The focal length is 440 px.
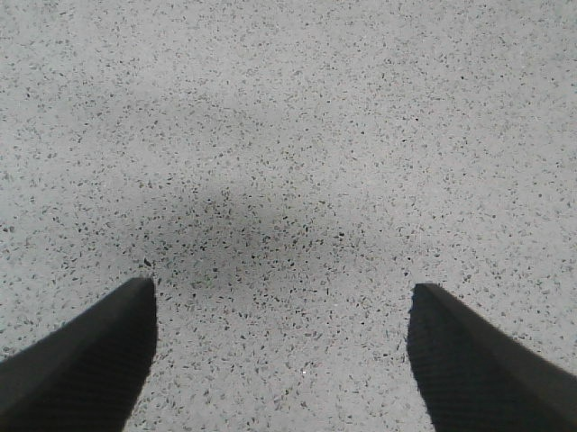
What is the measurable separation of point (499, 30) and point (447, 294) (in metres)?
0.313

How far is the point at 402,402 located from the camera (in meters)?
0.250

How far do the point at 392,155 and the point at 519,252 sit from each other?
10.1 cm

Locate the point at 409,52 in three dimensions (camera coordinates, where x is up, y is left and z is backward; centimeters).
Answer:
(11.4, -9.2, -33.2)

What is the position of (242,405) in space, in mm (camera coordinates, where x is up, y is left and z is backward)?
(-109, 23, -244)

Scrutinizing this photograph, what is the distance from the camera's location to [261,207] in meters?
0.282

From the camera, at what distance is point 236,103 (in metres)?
0.307

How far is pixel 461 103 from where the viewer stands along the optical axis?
1.051 feet

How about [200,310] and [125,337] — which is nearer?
[125,337]

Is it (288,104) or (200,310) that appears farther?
(288,104)

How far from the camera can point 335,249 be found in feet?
0.906

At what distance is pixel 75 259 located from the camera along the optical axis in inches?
10.35

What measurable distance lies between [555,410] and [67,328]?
0.083m

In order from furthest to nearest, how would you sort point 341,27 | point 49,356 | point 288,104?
point 341,27 > point 288,104 > point 49,356

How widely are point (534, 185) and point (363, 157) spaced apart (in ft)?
0.382

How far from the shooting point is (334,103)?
12.29 inches

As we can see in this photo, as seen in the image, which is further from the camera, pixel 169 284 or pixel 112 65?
pixel 112 65

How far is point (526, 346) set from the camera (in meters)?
0.265

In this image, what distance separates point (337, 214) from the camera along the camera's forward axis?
0.932ft

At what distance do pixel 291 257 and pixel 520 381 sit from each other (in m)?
0.203

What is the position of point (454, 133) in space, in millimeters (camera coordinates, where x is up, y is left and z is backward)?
(50, -118, -311)

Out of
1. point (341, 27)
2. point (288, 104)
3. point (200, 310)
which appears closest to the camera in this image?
point (200, 310)

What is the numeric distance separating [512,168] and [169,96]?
0.785 ft
